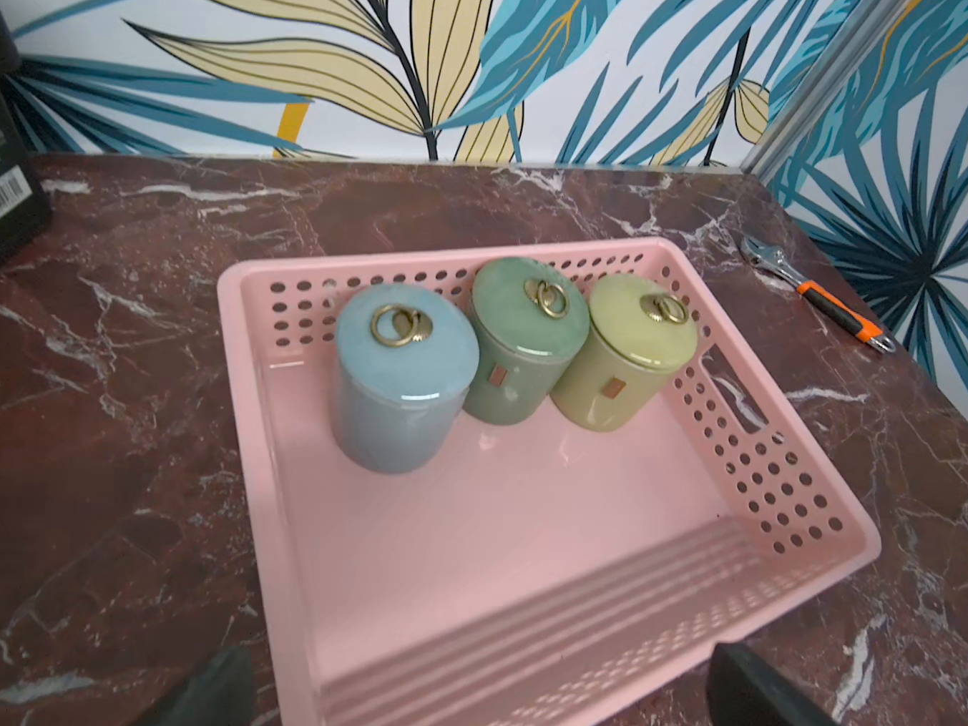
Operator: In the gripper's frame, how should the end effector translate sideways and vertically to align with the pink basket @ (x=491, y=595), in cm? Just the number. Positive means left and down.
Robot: -0.8, +14.8
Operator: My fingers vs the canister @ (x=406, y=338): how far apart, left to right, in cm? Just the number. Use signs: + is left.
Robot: +3.8
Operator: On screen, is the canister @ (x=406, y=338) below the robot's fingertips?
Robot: no
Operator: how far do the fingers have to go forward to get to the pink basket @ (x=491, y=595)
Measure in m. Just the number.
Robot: 0.147
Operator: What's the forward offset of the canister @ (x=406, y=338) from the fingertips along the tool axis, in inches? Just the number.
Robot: 6.8
